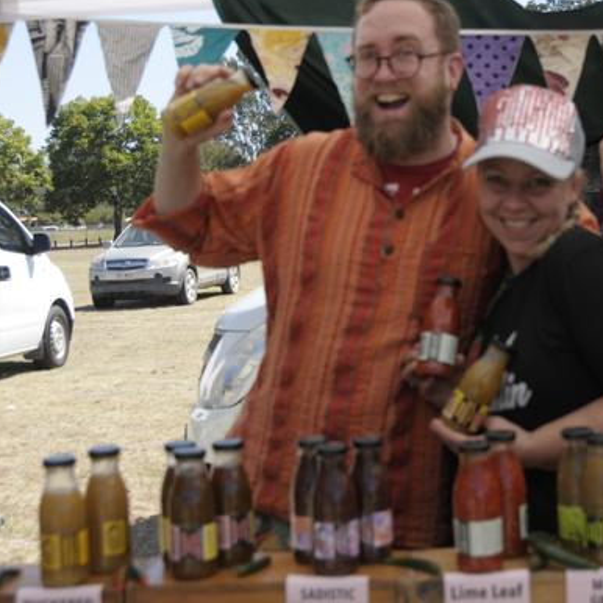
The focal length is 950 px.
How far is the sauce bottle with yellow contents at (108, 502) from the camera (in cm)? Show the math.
Edge pixels: (104, 444), (112, 574)
Real size ≈ 24.5 cm
Size in pixels = √((112 - 104)² + (574 - 444)²) = 130 px
Distance = focal length × real size / size in pixels = 950 × 24.5 / 130 = 179.0 cm
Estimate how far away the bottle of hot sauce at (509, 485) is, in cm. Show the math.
Edge pixels: (500, 430), (520, 556)
Real size ≈ 23.5 cm
Size in pixels = √((520 - 500)² + (556 - 430)²) = 128 px
Distance = focal length × real size / size in pixels = 950 × 23.5 / 128 = 174.4 cm
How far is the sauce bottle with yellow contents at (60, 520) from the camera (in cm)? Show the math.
Edge pixels: (60, 453), (65, 586)
Real size ≈ 24.5 cm
Size in pixels = √((65 - 60)² + (586 - 453)²) = 133 px
Distance = focal length × real size / size in pixels = 950 × 24.5 / 133 = 175.0 cm
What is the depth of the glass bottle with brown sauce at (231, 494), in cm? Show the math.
Edge pixels: (226, 438), (239, 565)
Real size ≈ 24.5 cm
Size in pixels = √((239 - 226)² + (565 - 438)²) = 128 px
Distance = focal length × real size / size in pixels = 950 × 24.5 / 128 = 181.8 cm
